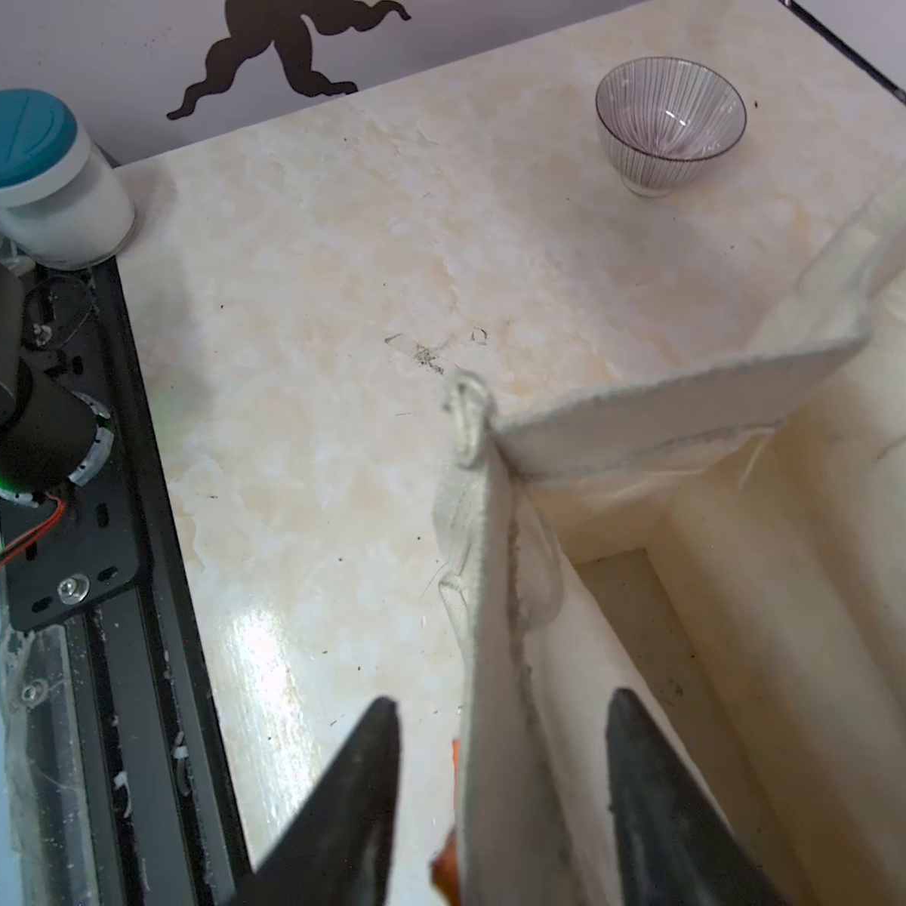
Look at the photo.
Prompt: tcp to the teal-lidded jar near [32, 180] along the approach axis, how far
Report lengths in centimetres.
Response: ~29.6 centimetres

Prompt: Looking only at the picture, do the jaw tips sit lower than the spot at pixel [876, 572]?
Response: yes

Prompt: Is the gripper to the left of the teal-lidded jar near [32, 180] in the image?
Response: no

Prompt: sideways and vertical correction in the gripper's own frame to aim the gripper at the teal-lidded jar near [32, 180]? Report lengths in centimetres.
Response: left: 30.7 centimetres; up: 7.9 centimetres

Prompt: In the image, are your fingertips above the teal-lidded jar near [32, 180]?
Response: no

